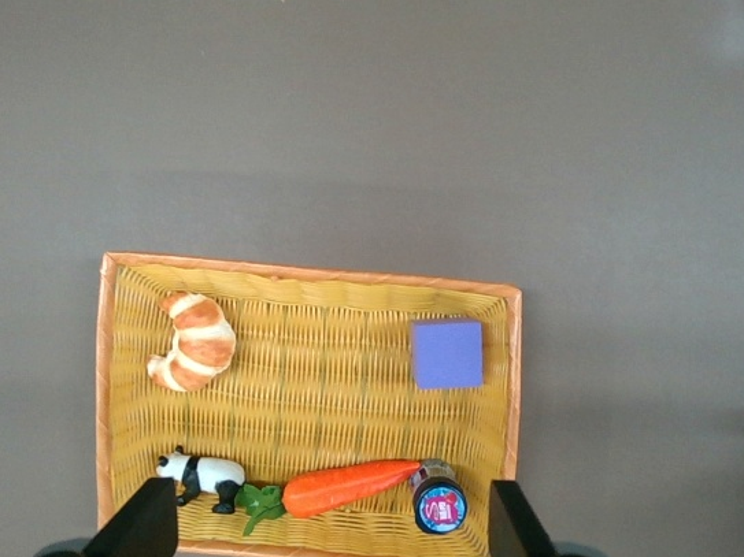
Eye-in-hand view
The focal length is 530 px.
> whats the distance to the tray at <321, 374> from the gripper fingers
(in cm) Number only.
39.3
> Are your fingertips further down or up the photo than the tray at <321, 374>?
down
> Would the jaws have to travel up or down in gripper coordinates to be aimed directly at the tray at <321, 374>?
down
